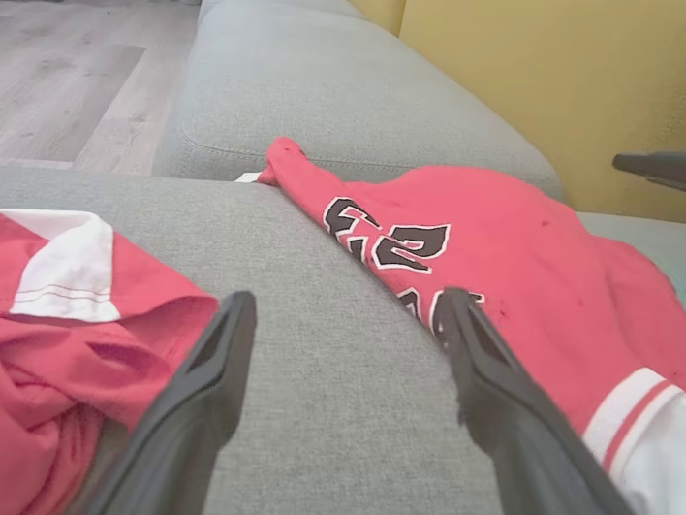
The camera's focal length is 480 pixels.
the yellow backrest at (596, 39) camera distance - 0.69 metres
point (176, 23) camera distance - 2.60 metres
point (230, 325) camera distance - 0.09 metres
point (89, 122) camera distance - 1.34 metres
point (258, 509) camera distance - 0.17 metres
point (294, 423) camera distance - 0.20 metres
